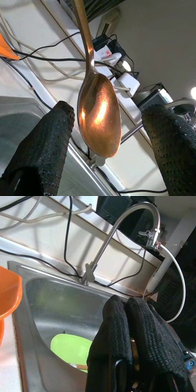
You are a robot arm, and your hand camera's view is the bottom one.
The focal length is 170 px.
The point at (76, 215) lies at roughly 56 centimeters from the camera.
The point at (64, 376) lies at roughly 22 centimeters from the camera.
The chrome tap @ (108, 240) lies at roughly 59 centimeters from the camera.
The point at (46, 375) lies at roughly 21 centimeters from the camera.
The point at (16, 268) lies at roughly 45 centimeters from the camera.
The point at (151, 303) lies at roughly 74 centimeters from the camera.
